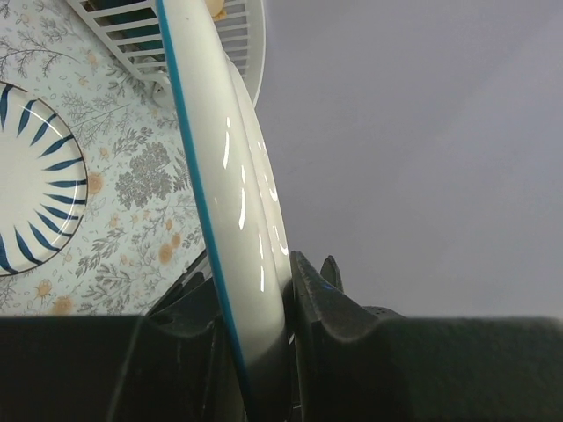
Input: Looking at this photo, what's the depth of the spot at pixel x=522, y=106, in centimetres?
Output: Maybe 60.4 centimetres.
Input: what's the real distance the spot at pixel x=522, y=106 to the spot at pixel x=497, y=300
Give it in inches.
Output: Somewhere around 16.6 inches.
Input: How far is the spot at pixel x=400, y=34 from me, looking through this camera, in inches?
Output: Roughly 24.6 inches from the viewpoint.
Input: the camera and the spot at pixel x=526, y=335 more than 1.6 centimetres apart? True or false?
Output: true
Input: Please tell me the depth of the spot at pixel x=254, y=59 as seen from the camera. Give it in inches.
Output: About 26.6 inches.
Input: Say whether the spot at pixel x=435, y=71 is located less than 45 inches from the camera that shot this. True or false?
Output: true
